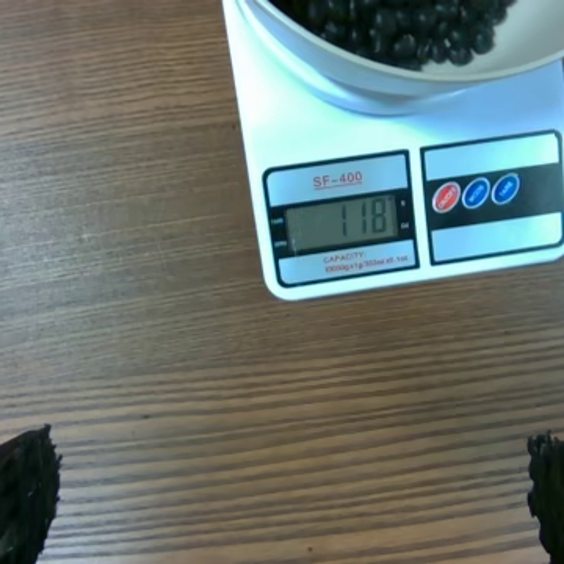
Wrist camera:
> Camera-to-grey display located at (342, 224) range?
~23.7 centimeters
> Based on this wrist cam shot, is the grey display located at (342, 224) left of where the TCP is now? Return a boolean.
false
